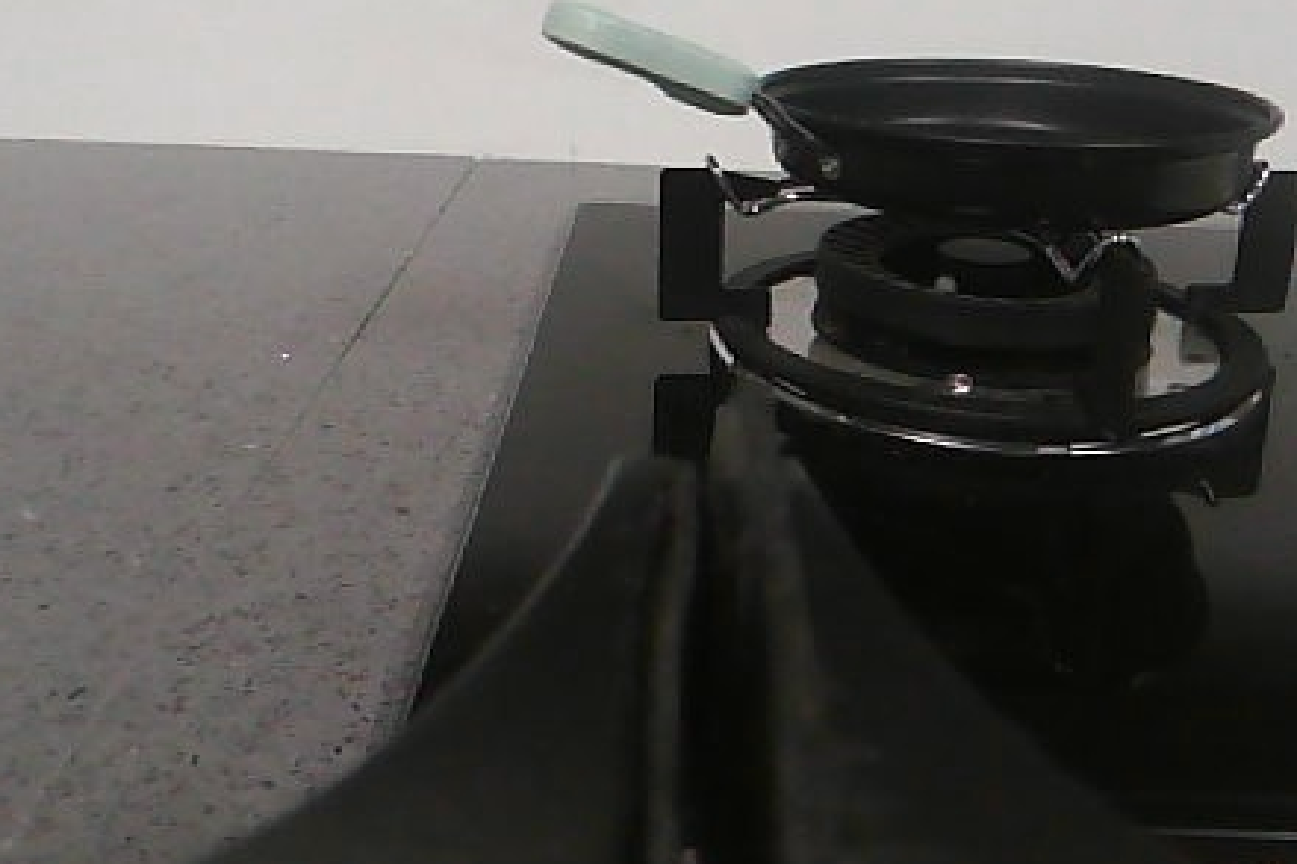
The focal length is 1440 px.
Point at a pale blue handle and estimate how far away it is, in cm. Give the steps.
Location: (697, 75)
Endpoints: (547, 18), (751, 97)
Apparent size = sqrt((751 - 547)^2 + (97 - 18)^2) = 219 px
True size: about 6.1 cm
Depth = focal length * true size / apparent size = 1440 * 6.1 / 219 = 40.1 cm
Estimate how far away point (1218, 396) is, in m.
0.435
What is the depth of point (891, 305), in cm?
43.7
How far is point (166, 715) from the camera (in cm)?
28.3
